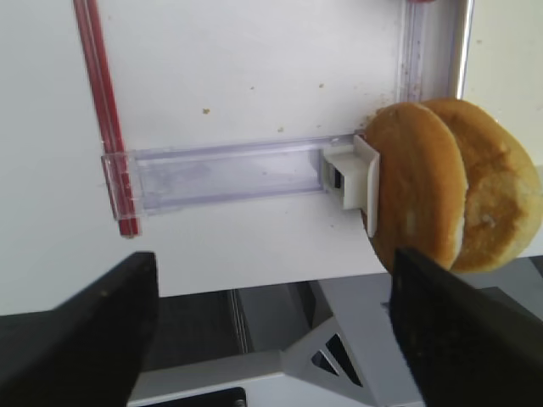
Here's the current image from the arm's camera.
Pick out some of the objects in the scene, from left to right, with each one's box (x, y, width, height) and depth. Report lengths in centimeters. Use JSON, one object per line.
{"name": "red strip", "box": [74, 0, 65, 237], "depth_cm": 20.2}
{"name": "clear plastic strip", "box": [103, 135, 250, 80], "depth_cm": 23.9}
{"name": "white plastic block", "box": [322, 136, 58, 101], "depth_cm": 20.6}
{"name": "round bread bun", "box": [365, 103, 102, 168], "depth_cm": 17.2}
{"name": "clear plastic strip", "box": [396, 2, 30, 100], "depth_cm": 23.4}
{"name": "round bread bun", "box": [423, 98, 120, 175], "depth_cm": 18.3}

